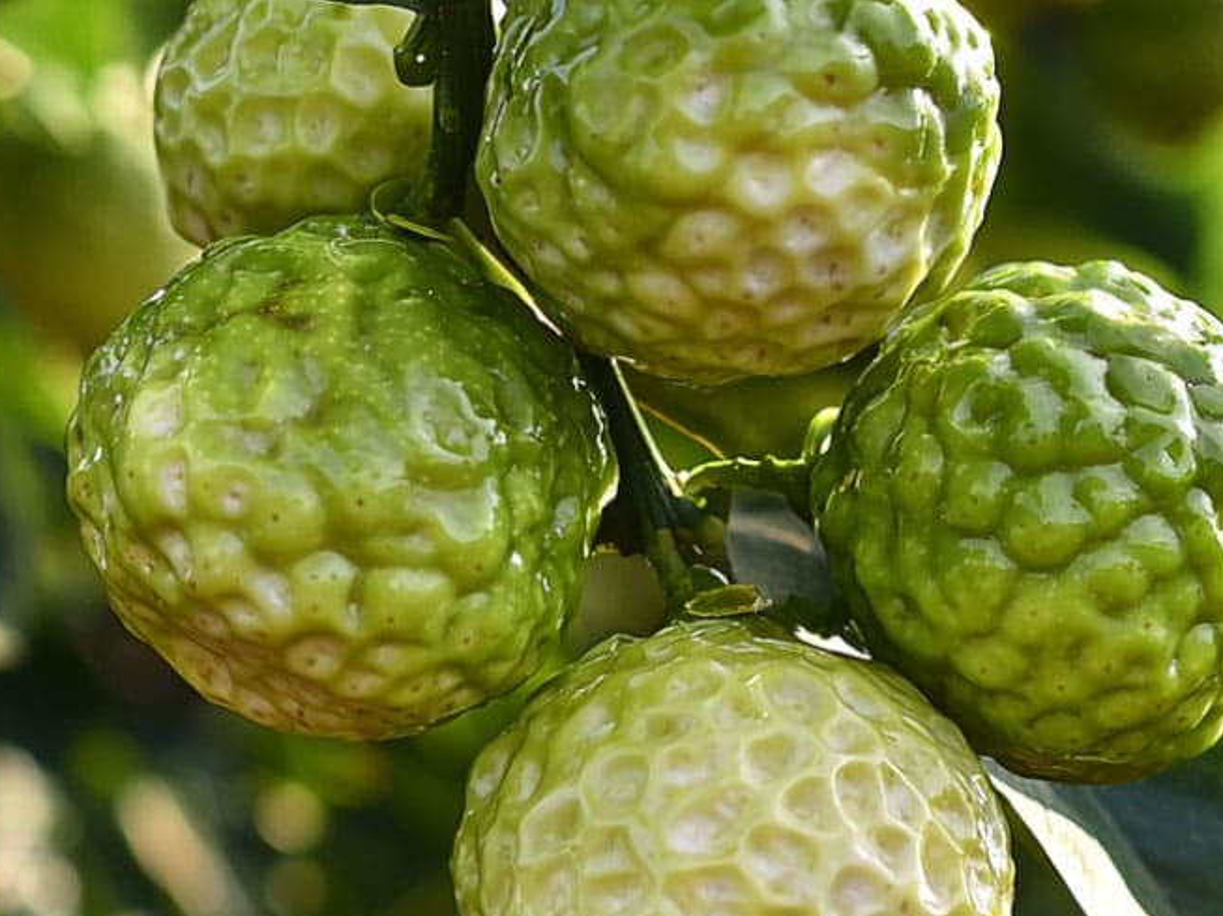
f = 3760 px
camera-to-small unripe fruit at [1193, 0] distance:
63.1 cm
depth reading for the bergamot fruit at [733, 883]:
33.3 cm
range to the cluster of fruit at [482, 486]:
34.1 cm
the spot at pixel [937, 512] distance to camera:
34.9 cm
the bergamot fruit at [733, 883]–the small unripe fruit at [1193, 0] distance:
32.5 cm
